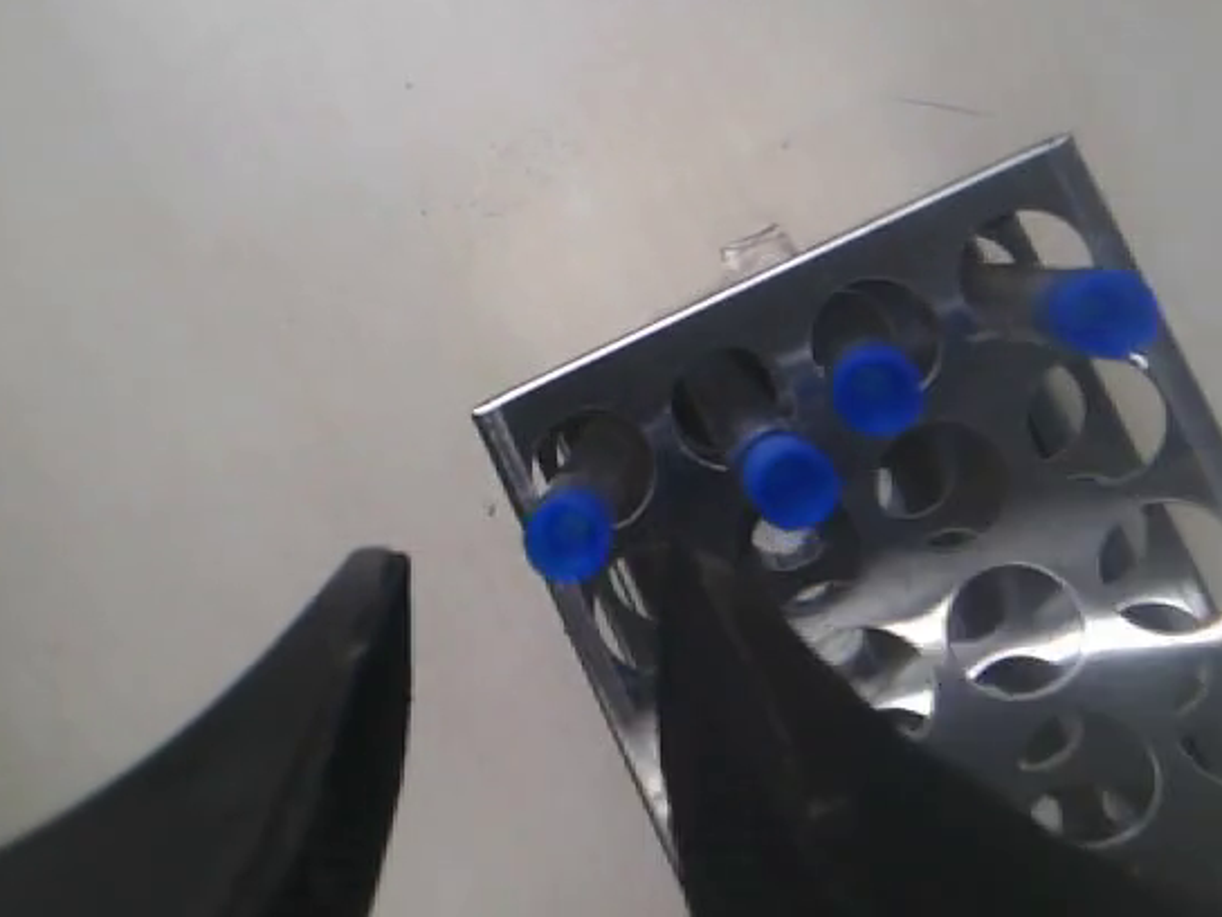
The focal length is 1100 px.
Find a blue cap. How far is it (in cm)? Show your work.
Location: (1101, 311)
Endpoints: (1099, 270), (1099, 356)
Size in the image = 356 − 270 = 86 px
Actual size ≈ 1.1 cm
Depth = focal length × actual size / size in the image = 1100 × 1.1 / 86 = 14.1 cm
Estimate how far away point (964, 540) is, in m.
0.18
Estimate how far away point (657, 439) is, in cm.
18.7
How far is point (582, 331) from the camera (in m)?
0.28
